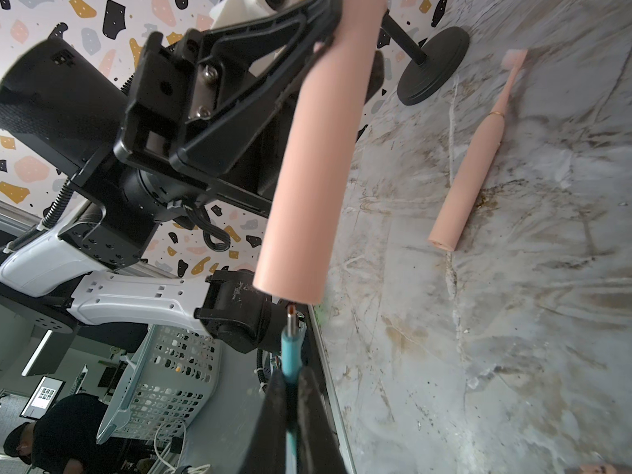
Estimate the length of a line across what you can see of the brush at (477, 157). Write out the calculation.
True span ≈ 20.8 cm
Edges: (440, 248), (523, 49)
Span in pixels = sqrt((523 - 440)^2 + (248 - 49)^2) = 216 px
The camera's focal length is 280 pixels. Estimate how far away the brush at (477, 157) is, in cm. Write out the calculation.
Depth = focal length * true span / span in pixels = 280 * 20.8 / 216 = 27.0 cm
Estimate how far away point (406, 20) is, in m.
0.535
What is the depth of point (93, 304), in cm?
35.5
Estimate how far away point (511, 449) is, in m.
0.171
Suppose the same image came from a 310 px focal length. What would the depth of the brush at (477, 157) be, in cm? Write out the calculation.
Depth = focal length * true span / span in pixels = 310 * 20.8 / 216 = 29.9 cm
